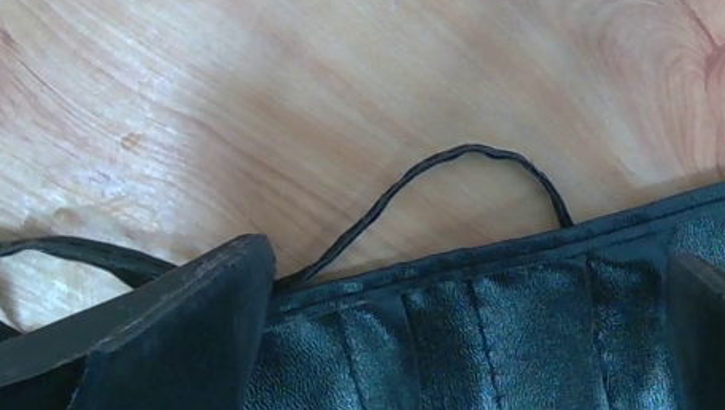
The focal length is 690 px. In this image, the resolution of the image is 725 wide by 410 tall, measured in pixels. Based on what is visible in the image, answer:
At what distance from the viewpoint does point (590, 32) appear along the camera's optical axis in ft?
0.48

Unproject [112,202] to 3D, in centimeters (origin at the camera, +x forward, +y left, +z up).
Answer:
(15.5, 5.2, 0.1)

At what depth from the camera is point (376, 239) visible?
0.16m

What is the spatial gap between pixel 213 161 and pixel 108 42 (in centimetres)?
3.2

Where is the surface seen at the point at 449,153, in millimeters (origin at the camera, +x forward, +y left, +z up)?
(153, -20, 12)

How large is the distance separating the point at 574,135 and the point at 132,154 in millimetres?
96

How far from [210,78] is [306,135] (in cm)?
2.3

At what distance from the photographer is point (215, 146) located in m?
0.15

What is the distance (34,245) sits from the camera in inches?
6.16

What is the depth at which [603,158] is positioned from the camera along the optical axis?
0.504 ft

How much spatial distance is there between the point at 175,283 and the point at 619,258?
0.10 m

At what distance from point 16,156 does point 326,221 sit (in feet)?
0.21

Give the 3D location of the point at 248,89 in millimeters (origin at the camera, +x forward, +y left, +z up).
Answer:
(150, 23, 25)

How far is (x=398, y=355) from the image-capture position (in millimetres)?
162

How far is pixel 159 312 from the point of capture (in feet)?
0.35

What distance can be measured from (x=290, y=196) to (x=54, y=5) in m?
0.06

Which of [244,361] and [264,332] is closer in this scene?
[244,361]

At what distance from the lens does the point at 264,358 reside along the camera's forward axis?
0.16 m

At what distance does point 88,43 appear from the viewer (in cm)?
14.8
